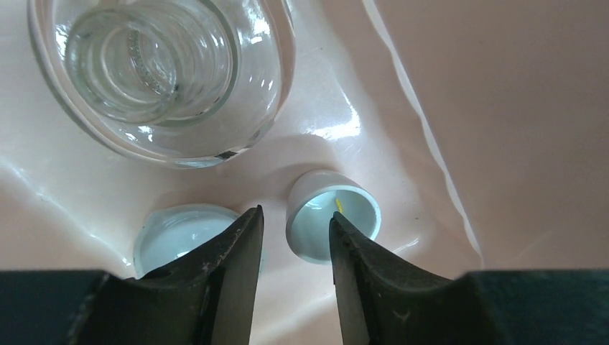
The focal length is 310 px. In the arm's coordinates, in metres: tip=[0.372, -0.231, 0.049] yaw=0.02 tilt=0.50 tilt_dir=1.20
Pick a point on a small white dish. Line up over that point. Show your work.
Small white dish: pixel (324, 193)
Going straight down, the gripper lands at: (294, 214)
Error right in the picture ≈ 0.017 m
Error up in the picture ≈ 0.004 m
Picture right, in the arm's axes = (cos(yaw), sin(yaw)) = (cos(0.02), sin(0.02)) = (1.000, 0.020)
Picture up, in the arm's axes = (-sin(yaw), cos(yaw)) = (-0.020, 1.000)
Move = error right × picture right + error up × picture up = 0.017 × (1.000, 0.020) + 0.004 × (-0.020, 1.000) = (0.017, 0.004) m
New position = tip + move = (0.372, -0.231) + (0.017, 0.004) = (0.389, -0.227) m
Distance to move = √(0.017² + 0.004²) = 0.017 m
Already lined up (within 0.02 m)? 0.017 < 0.02, so yes
